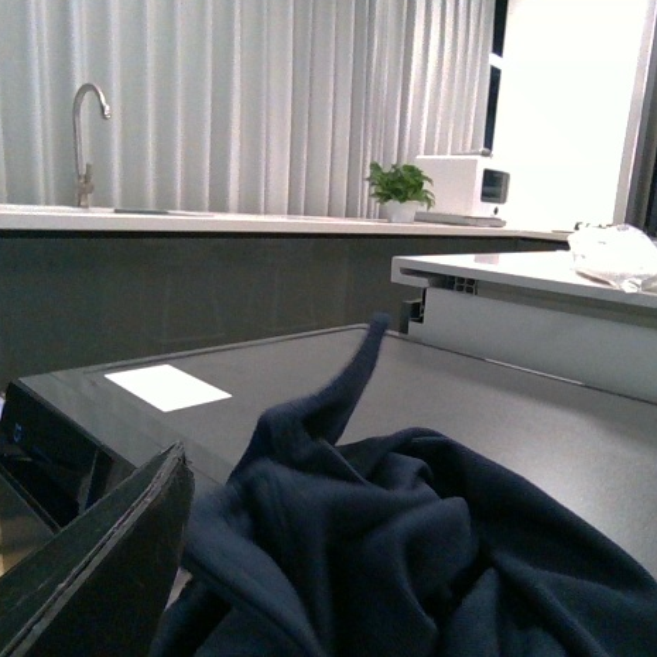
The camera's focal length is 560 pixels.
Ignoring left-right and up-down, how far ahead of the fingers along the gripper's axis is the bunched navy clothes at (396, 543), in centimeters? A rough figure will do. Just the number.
7
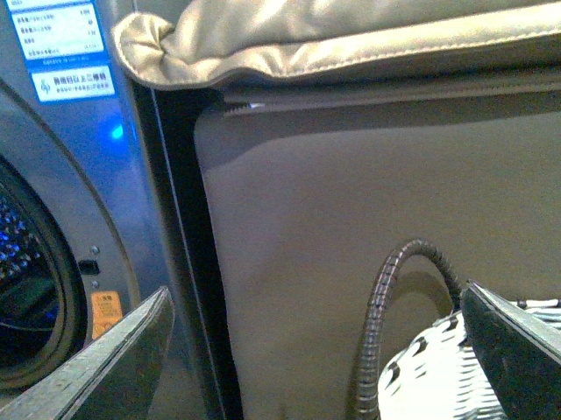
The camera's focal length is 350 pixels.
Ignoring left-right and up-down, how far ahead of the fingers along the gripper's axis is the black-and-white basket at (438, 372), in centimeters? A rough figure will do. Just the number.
9
